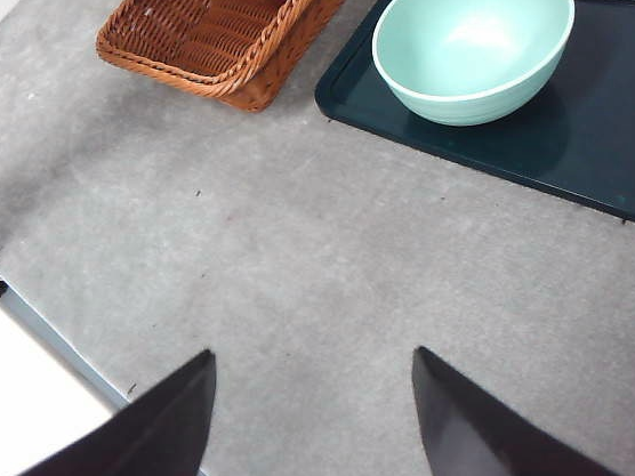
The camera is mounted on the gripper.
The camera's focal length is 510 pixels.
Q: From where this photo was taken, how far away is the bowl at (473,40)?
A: 0.374 metres
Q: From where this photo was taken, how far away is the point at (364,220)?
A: 0.354 metres
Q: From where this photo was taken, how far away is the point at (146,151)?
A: 0.468 metres
